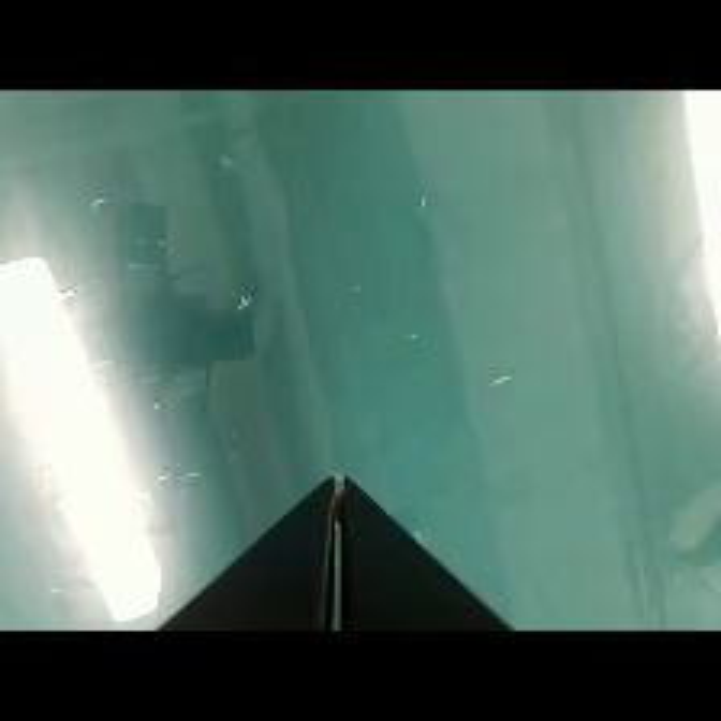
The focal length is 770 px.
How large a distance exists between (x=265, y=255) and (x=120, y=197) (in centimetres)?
6.7

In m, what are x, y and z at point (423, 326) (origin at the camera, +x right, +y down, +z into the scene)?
(0.041, -0.022, 0.367)

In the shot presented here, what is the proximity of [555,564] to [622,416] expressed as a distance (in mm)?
85

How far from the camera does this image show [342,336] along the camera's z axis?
0.360 meters

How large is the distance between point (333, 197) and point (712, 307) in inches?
8.09

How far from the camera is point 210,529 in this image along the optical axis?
364mm

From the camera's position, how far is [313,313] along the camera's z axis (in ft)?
1.166

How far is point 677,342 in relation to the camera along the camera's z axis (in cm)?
39.6

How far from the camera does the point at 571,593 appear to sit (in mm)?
412

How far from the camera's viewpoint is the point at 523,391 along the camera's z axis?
383 mm

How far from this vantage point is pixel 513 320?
1.232 feet

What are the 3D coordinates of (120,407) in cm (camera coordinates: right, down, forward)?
(-9.6, 1.5, 34.5)

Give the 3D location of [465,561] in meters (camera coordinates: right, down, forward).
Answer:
(0.066, 0.096, 0.393)

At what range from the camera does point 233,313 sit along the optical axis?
1.142ft

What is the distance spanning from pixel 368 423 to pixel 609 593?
0.558ft

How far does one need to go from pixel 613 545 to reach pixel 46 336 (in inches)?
11.95

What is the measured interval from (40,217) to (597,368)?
10.66 inches

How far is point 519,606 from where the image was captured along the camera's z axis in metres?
0.406
